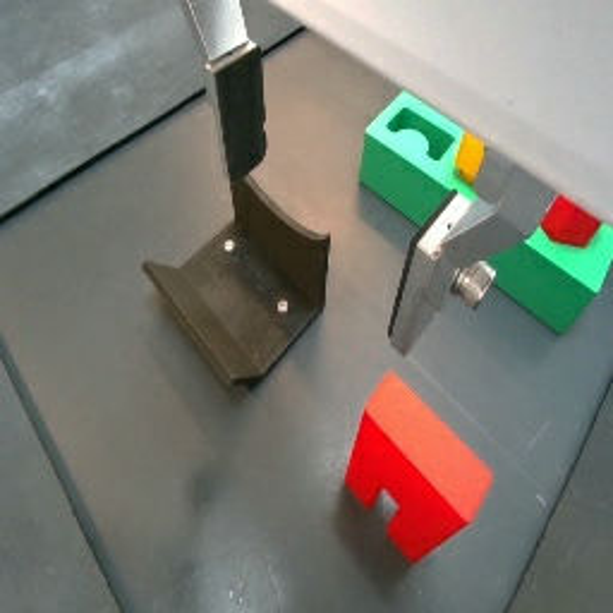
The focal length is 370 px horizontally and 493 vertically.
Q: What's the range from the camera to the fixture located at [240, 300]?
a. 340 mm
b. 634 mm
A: a.
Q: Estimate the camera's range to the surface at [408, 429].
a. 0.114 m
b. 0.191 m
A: b.
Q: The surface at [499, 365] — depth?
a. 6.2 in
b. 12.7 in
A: b.
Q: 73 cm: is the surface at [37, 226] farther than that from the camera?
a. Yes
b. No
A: b.
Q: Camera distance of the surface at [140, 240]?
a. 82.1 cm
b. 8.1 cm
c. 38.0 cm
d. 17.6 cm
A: c.
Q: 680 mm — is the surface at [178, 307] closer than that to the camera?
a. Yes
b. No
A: a.
